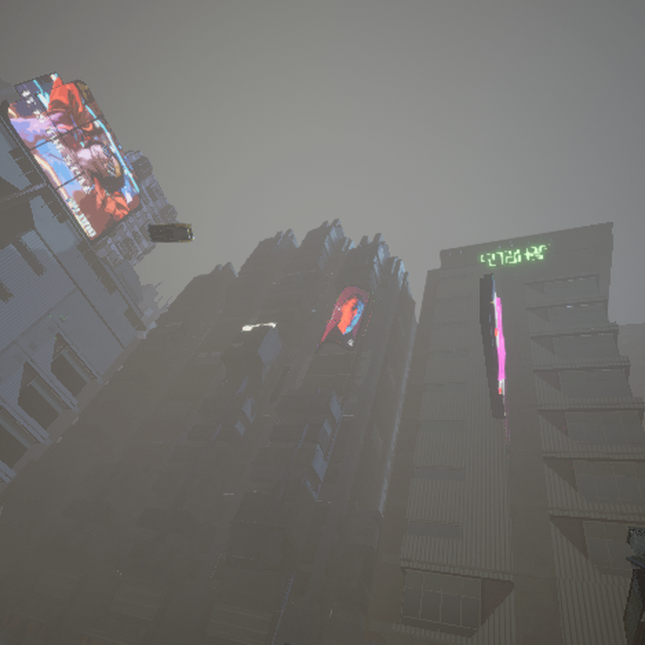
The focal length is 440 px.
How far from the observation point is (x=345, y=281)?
72.9m

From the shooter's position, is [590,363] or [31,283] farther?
[31,283]

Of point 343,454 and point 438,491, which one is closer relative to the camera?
point 438,491

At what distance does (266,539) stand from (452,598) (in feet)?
54.3

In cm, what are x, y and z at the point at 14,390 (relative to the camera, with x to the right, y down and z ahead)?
(-3824, 859, 5285)

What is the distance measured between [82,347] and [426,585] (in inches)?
2135

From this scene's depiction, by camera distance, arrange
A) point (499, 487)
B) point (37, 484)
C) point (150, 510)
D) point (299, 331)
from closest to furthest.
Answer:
point (499, 487) → point (150, 510) → point (37, 484) → point (299, 331)

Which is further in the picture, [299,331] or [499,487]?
[299,331]

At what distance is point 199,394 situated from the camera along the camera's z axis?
215 feet

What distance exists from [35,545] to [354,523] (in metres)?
36.6

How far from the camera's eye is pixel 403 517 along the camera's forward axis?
43513mm

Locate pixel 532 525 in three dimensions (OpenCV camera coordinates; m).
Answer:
(17.62, 17.18, 36.31)

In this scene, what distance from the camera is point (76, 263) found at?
63.5 meters

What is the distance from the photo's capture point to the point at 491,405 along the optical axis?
45.6 meters

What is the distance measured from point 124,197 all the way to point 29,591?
188 feet

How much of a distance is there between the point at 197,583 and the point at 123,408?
34.7 meters

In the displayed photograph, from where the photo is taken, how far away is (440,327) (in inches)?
2449

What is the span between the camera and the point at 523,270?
66402mm

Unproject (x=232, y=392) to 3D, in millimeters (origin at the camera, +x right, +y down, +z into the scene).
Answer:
(-13055, 10225, 62483)

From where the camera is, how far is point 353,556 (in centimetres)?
4101

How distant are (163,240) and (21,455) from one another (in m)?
36.4

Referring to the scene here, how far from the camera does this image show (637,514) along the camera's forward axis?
114 feet

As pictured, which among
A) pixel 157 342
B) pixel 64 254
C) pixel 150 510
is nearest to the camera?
pixel 150 510
